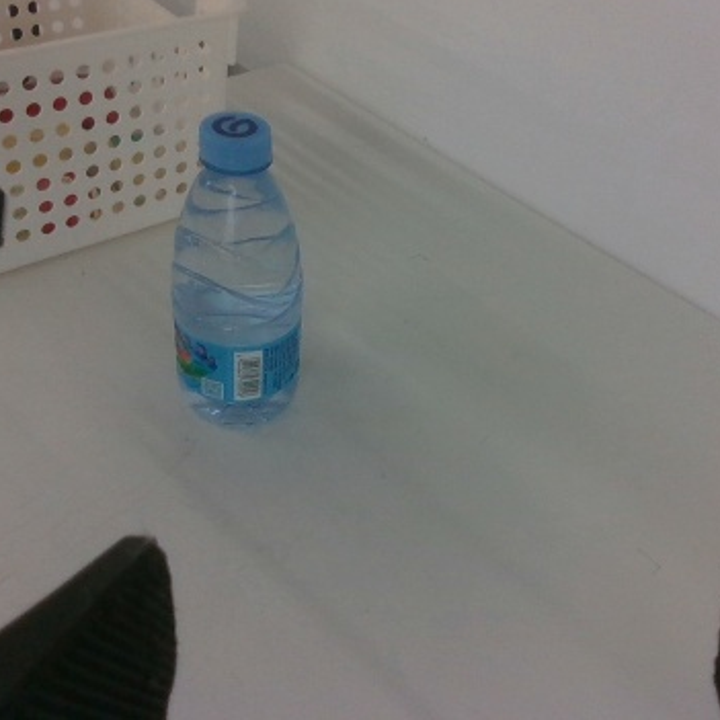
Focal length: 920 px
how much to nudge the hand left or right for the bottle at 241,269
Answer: 3.2 in to the left.
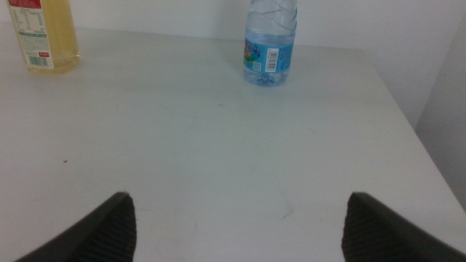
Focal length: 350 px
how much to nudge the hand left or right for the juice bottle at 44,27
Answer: 9.0 in to the left.
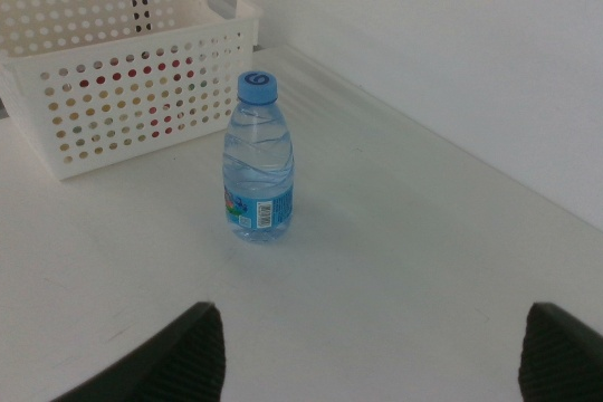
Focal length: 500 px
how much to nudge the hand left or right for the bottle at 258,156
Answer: 3.3 in to the left.
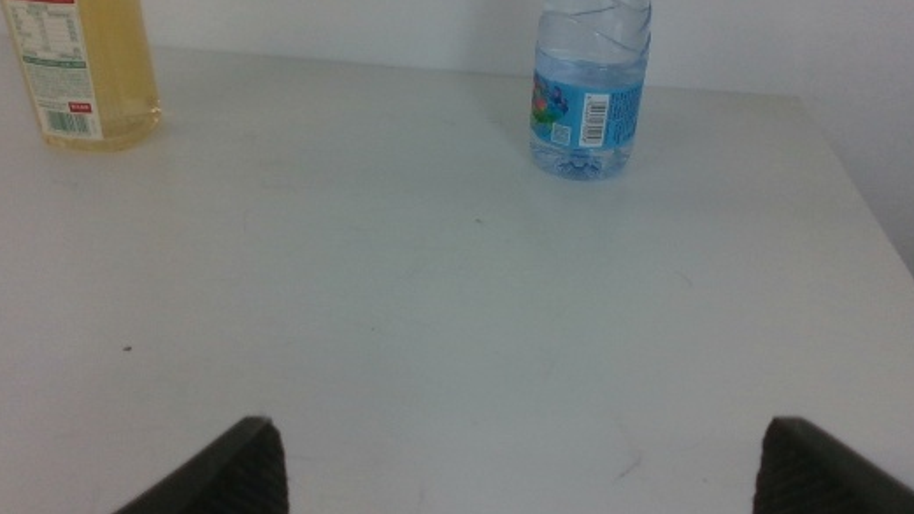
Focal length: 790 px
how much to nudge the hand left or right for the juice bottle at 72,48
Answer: 9.2 in to the left.
